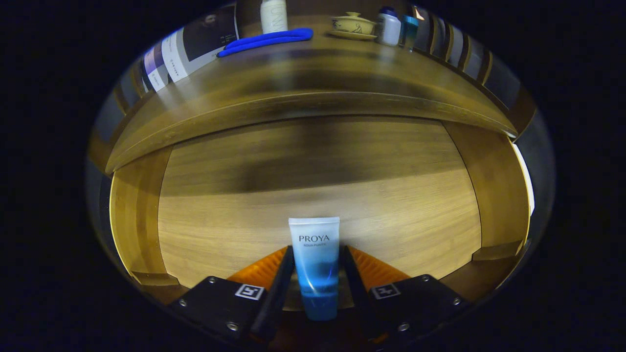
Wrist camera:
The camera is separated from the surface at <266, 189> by 16.6 centimetres.
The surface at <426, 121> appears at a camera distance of 20.2 centimetres.
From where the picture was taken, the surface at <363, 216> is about 15.4 centimetres away.
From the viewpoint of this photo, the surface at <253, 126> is 19.9 centimetres away.
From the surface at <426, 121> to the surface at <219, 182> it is 32.3 centimetres.
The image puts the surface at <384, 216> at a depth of 15.4 centimetres.
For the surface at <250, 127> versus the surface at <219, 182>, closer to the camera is the surface at <219, 182>.
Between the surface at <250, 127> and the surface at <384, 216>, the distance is 21.3 centimetres.
